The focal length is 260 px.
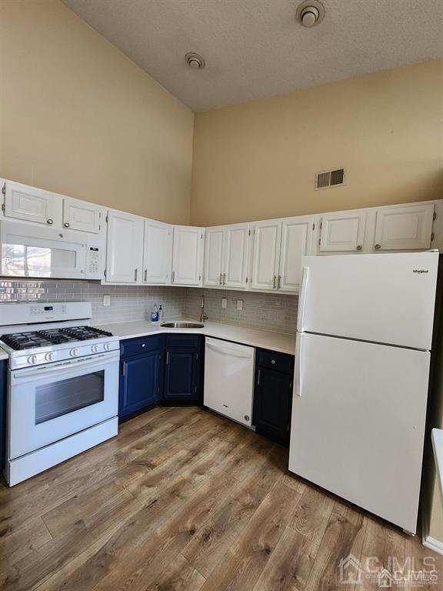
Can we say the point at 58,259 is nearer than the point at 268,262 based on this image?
Yes

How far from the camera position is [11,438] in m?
1.77

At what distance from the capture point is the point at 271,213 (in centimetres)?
308

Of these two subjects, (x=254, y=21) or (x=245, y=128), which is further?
(x=245, y=128)

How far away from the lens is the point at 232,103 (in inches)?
132

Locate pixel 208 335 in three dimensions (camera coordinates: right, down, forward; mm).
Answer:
(-148, 444, 2854)

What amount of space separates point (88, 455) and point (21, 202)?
82.4 inches

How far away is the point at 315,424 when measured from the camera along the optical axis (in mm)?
1889

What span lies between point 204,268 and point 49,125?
2.01m

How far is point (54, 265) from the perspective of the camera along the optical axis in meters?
2.14

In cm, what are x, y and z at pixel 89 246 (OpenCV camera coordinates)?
(-121, -45, 238)

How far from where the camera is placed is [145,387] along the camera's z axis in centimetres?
276

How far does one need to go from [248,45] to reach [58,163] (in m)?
2.11

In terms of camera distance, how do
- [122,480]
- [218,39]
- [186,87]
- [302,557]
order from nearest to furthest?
[302,557] < [122,480] < [218,39] < [186,87]

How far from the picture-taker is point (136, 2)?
2.15m

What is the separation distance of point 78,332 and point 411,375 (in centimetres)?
254

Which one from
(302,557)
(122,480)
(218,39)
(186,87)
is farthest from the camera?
(186,87)

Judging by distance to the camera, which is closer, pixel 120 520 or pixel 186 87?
pixel 120 520

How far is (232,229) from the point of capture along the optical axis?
2.98 m

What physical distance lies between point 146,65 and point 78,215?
6.66ft

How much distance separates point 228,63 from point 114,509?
4001mm

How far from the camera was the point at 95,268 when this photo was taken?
8.02ft

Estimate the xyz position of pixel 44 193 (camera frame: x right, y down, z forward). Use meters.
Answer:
(-1.43, -0.82, 2.10)
